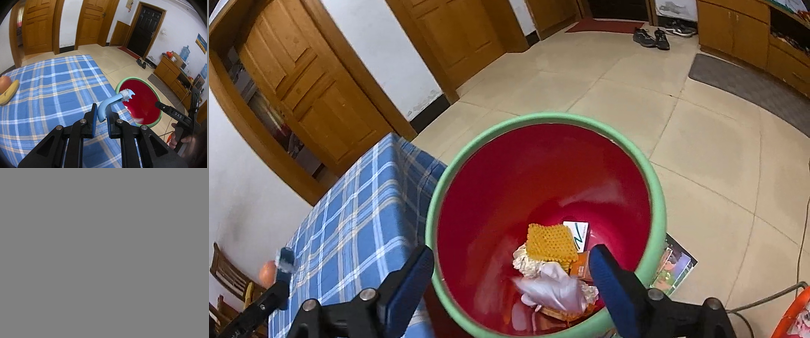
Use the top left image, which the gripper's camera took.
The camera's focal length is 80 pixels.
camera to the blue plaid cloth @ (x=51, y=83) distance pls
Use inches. About 8.6 in.
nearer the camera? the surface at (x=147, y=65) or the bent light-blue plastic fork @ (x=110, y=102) It's the bent light-blue plastic fork @ (x=110, y=102).
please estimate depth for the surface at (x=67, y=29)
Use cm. Looks like 111.2 cm.
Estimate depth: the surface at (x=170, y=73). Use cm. 134.5 cm.
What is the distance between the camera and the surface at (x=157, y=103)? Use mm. Roughly 186 mm.
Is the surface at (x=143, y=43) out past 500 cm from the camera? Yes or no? No
